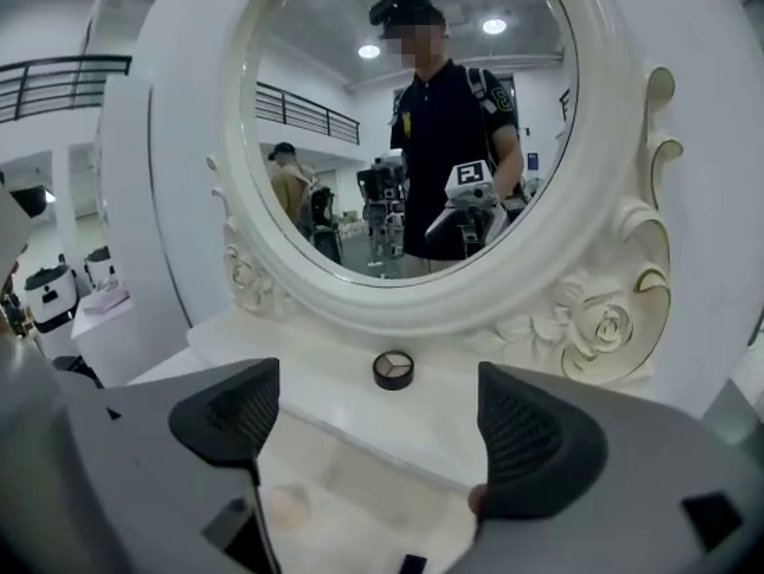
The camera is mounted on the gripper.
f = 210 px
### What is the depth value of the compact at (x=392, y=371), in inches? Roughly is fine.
The camera is 9 in from the compact at (x=392, y=371).

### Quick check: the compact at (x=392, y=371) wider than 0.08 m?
nope

